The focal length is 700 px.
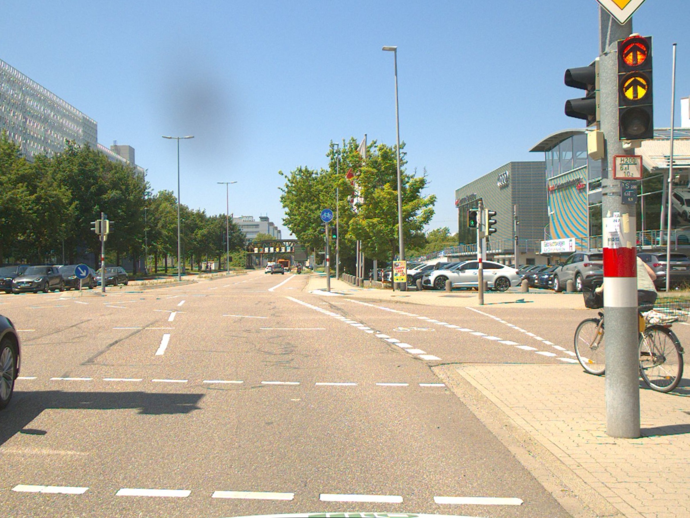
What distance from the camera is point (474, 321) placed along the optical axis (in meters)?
16.5

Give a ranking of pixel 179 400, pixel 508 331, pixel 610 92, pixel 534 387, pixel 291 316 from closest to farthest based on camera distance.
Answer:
pixel 610 92, pixel 179 400, pixel 534 387, pixel 508 331, pixel 291 316

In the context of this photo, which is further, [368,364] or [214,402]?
[368,364]

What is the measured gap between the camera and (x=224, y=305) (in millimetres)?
22848

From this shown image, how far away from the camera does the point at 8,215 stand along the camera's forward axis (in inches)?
2426

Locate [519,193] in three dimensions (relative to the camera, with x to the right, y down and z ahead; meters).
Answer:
(18.95, -6.75, 76.13)

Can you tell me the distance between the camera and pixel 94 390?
776 centimetres

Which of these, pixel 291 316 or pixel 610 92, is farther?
pixel 291 316

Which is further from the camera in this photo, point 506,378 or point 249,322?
point 249,322

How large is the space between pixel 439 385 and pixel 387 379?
0.65m

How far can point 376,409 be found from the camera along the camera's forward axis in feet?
23.2

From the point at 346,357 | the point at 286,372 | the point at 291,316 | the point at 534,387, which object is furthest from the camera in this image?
the point at 291,316

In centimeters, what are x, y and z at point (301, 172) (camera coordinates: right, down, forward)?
(-413, -780, 6536)

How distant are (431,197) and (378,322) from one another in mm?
17490

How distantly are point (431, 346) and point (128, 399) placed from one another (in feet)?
19.2

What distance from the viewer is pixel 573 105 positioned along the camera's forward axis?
6507mm

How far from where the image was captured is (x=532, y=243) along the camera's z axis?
76126mm

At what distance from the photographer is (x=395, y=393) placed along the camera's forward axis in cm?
785

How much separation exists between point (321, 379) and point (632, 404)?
3579 mm

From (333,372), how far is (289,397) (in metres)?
1.76

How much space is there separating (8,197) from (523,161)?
51289 mm

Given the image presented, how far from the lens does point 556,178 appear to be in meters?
62.0

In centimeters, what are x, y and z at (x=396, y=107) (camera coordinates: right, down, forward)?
(225, -628, 3027)
